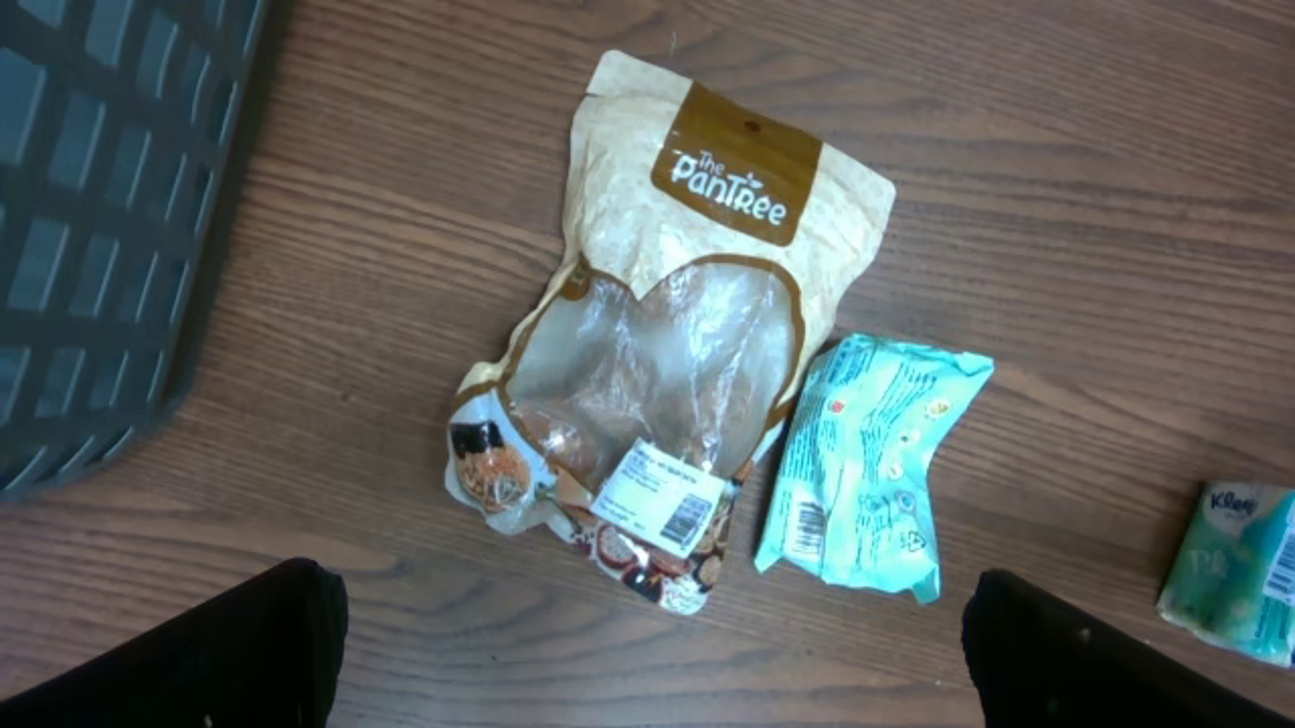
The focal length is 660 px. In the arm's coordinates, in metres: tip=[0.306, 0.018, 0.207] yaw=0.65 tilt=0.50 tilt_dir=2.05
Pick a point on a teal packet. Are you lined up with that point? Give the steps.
Teal packet: at (887, 395)
Where the gripper would land: (605, 462)
Error right in the picture ≈ 0.123 m
Error up in the picture ≈ 0.030 m
Picture right, in the arm's axes = (cos(yaw), sin(yaw)) = (cos(0.65), sin(0.65)) = (0.796, 0.605)
Picture up, in the arm's axes = (-sin(yaw), cos(yaw)) = (-0.605, 0.796)
Move = error right * picture right + error up * picture up = 0.123 * (0.796, 0.605) + 0.030 * (-0.605, 0.796) = (0.080, 0.098) m
Target = tip + move = (0.306, 0.018) + (0.080, 0.098) = (0.386, 0.116) m
Length of the move = sqrt(0.080^2 + 0.098^2) = 0.127 m
Lined up (within 0.02 m)? 0.127 >= 0.02, so no
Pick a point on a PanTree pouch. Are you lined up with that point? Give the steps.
PanTree pouch: at (614, 425)
Where the gripper would land: (605, 462)
Error right in the picture ≈ 0.004 m
Error up in the picture ≈ 0.016 m
Picture right, in the arm's axes = (cos(yaw), sin(yaw)) = (cos(0.65), sin(0.65)) = (0.796, 0.605)
Picture up, in the arm's axes = (-sin(yaw), cos(yaw)) = (-0.605, 0.796)
Move = error right * picture right + error up * picture up = 0.004 * (0.796, 0.605) + 0.016 * (-0.605, 0.796) = (-0.006, 0.015) m
Target = tip + move = (0.306, 0.018) + (-0.006, 0.015) = (0.300, 0.033) m
Length of the move = sqrt((-0.006)^2 + 0.015^2) = 0.016 m
Lined up (within 0.02 m)? 0.016 < 0.02, so yes
